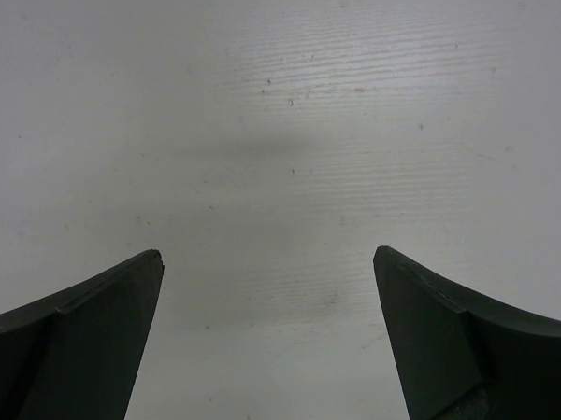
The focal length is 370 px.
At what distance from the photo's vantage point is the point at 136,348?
0.124m

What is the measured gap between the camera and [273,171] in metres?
0.244

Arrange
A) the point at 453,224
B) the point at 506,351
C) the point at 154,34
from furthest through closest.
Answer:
the point at 453,224, the point at 154,34, the point at 506,351

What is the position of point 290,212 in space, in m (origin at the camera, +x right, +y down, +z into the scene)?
(0.007, 0.002, 0.250)

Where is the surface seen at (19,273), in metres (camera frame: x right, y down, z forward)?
(-0.187, 0.046, 0.262)

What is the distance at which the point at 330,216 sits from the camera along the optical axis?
25.1 cm

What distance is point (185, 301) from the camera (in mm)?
266

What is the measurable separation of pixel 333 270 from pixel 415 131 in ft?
0.355

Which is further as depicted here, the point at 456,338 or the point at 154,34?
the point at 154,34

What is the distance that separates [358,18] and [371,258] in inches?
6.11

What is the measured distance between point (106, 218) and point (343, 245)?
0.538 ft

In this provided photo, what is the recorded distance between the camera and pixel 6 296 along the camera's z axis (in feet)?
0.871

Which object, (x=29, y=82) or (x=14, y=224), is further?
(x=14, y=224)

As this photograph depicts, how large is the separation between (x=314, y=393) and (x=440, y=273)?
132 mm

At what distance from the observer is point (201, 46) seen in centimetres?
22.5

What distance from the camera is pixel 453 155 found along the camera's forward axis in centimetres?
24.1

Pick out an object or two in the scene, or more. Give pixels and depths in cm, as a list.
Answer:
- desk (279, 93): 23.2 cm

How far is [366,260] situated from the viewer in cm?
25.8
